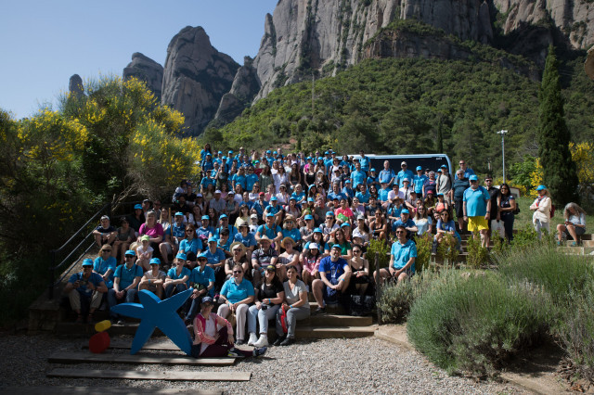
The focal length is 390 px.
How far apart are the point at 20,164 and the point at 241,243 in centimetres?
738

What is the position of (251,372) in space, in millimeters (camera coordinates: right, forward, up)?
(-597, 5223, -2321)

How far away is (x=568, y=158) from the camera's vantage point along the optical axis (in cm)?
2119

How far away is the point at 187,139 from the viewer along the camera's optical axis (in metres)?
15.7

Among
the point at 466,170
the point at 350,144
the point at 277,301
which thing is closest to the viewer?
the point at 277,301

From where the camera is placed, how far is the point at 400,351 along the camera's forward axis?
5.72 meters

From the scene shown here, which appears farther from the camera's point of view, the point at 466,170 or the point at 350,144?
the point at 350,144

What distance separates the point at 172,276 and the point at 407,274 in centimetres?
426

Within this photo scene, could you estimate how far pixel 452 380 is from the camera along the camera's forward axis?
186 inches

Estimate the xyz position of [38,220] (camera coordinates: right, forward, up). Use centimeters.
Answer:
(-661, 1006, -58)

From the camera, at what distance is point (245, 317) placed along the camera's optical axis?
6344 millimetres

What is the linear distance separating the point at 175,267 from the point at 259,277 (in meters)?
1.51

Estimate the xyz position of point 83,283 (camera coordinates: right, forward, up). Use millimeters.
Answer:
(-3794, 7012, -1529)

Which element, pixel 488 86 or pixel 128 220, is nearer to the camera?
pixel 128 220

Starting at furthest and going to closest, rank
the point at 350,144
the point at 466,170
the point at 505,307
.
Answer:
the point at 350,144 > the point at 466,170 > the point at 505,307

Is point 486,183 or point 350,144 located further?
point 350,144

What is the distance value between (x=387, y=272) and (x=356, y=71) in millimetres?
72702

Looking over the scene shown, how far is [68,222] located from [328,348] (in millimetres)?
8053

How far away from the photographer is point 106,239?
8.22m

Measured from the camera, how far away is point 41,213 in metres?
10.0

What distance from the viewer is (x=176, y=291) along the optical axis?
22.7 feet

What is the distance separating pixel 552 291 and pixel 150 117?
15836 millimetres

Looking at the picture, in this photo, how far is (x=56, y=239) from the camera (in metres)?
10.3
